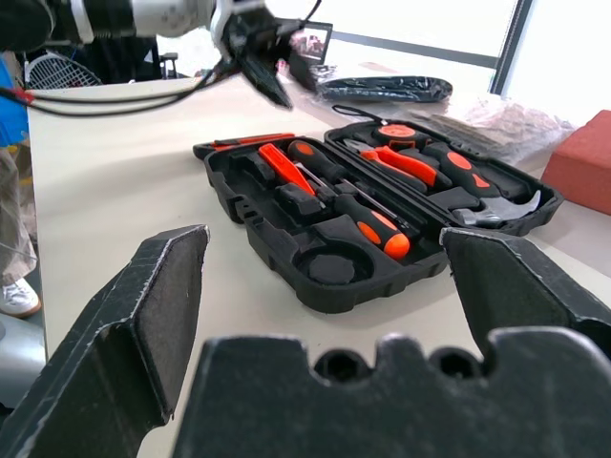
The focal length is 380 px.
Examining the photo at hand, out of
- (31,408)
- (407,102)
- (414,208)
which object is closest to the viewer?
(31,408)

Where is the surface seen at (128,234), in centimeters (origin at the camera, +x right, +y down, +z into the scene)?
(-14.8, 0.7, 32.1)

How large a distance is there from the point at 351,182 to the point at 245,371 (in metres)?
0.35

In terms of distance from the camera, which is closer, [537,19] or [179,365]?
[179,365]

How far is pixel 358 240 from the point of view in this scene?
29.3 centimetres

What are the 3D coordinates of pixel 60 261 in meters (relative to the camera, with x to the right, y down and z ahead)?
(-0.185, 0.027, 0.288)

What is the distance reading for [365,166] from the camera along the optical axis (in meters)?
0.39

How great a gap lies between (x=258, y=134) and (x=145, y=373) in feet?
1.59

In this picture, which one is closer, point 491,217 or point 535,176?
point 491,217

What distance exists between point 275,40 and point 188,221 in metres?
0.20

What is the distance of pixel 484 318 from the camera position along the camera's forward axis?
81mm

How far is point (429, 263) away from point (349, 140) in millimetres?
237

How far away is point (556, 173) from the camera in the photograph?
415 millimetres

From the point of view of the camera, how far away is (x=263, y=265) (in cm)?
29.6

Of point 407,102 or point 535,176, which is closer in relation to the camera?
point 535,176

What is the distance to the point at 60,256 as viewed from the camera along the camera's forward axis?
0.29 meters

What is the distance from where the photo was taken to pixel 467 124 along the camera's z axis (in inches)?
20.70

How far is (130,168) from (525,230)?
398mm

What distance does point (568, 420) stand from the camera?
0.139 ft

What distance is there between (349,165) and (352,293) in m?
0.19

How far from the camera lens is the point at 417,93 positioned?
2.078ft

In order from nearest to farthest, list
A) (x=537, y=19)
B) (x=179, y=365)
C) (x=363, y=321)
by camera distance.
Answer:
(x=179, y=365) < (x=363, y=321) < (x=537, y=19)

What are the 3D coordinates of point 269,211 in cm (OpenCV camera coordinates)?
(-3.0, -1.4, 34.8)
